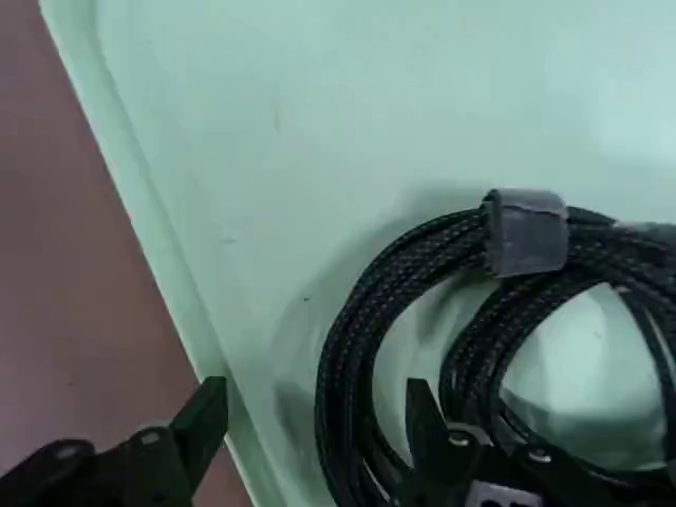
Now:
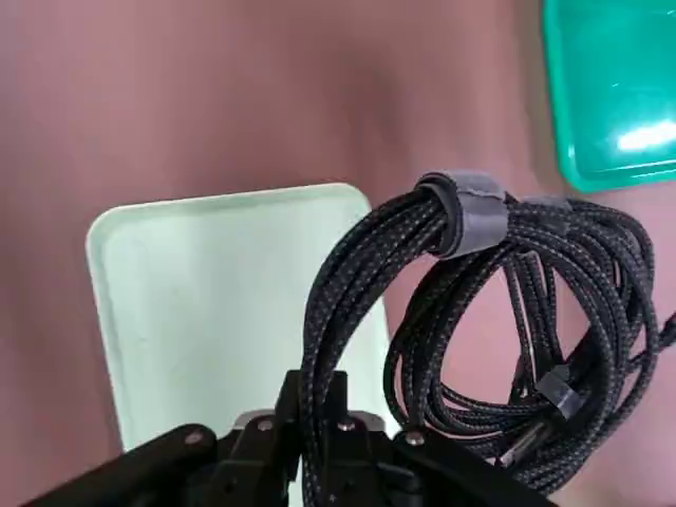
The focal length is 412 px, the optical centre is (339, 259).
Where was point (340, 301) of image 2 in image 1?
moved
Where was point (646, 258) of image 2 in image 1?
out of view
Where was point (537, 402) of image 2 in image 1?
moved
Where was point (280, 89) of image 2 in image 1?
out of view
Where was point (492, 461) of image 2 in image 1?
moved
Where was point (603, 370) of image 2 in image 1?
moved
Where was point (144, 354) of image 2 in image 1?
[245, 275]
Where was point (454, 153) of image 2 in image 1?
out of view
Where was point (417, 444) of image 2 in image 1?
on the gripper
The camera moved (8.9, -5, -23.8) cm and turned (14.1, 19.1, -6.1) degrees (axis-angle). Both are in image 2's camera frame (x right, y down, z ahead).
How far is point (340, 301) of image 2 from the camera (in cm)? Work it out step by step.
In image 1: it moved, so can't triangulate
Depth ≈ 12.9 cm
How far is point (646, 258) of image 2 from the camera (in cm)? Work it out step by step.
In image 1: out of view, so can't triangulate
Depth ≈ 17.1 cm
